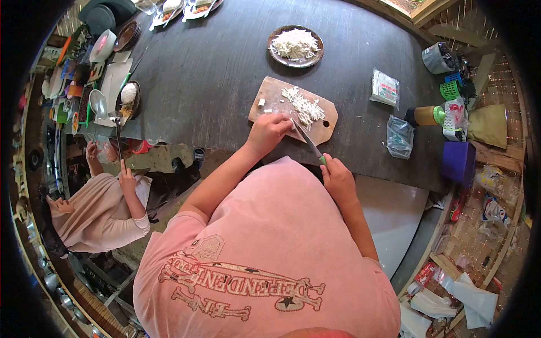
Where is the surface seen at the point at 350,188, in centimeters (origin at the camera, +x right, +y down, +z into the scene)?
(21.1, 3.6, 43.8)

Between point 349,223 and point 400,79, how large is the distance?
62.6 cm

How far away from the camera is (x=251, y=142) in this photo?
0.48 m

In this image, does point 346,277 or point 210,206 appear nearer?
point 346,277

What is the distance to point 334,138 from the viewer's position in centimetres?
55.1

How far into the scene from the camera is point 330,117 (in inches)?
20.64

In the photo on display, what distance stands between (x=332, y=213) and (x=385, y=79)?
535 mm

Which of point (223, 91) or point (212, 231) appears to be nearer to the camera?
point (212, 231)

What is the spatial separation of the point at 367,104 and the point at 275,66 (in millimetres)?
356

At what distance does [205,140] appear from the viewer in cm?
55.9

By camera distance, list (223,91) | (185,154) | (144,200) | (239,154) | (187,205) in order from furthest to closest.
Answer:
(185,154) → (144,200) → (223,91) → (239,154) → (187,205)

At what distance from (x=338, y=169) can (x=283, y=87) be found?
1.014 ft

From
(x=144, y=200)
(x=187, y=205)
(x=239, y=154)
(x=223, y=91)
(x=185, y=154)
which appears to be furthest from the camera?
(x=185, y=154)

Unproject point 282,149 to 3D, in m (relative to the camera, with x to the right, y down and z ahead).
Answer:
(0.032, -0.084, 0.561)

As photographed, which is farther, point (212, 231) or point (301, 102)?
point (301, 102)

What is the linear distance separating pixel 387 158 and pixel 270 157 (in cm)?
45.4

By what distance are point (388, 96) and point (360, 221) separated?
1.485ft

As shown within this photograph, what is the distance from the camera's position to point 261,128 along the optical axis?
461mm

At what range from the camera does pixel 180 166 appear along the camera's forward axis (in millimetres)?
1555

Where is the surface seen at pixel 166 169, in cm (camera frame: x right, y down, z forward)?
(-111.0, -6.7, 155.3)

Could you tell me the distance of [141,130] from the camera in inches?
22.01

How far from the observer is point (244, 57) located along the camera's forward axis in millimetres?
495

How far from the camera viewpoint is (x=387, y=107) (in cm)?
52.1
